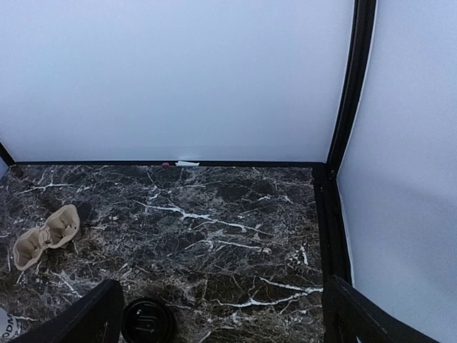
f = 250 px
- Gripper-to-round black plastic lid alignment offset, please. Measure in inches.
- 4.8 inches to the left / 10.9 inches down
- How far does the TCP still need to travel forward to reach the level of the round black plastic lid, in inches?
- 5.3 inches
